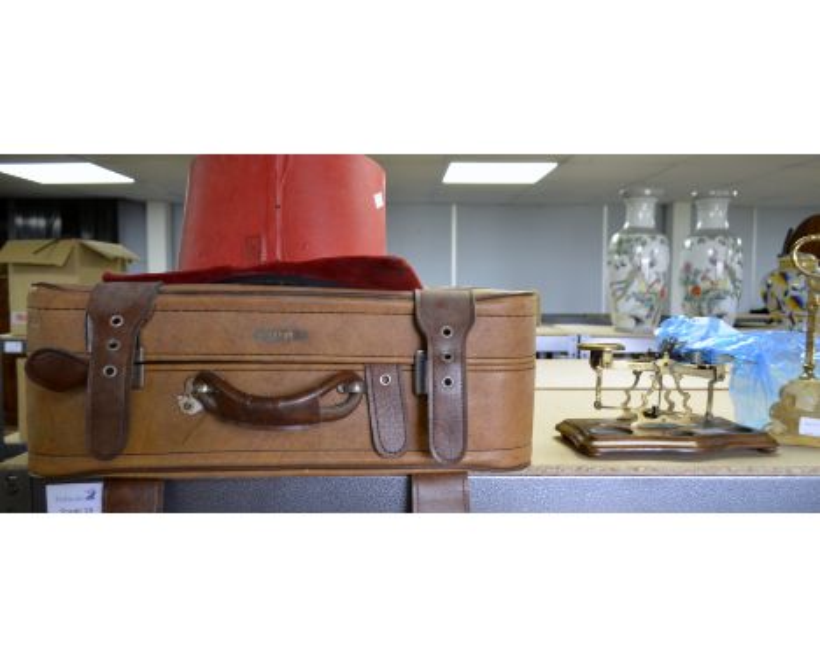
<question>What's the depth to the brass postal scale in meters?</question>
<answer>1.48 meters</answer>
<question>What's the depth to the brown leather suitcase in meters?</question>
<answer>1.22 meters</answer>
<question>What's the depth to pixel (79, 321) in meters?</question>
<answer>1.21 meters</answer>
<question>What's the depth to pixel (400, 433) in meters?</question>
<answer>1.23 meters</answer>
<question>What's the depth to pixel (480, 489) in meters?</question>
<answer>1.28 meters</answer>
